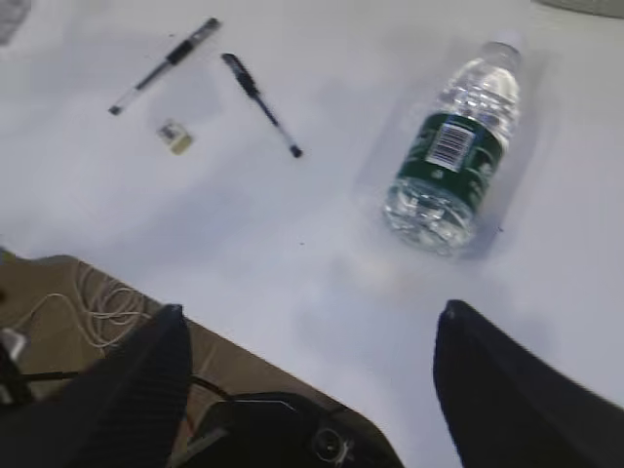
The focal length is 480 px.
Query: Tell me how far the end effector's fingertips are from the bottle near x=436, y=194.
A) 5 in B) 3 in C) 14 in D) 8 in
Result: D)
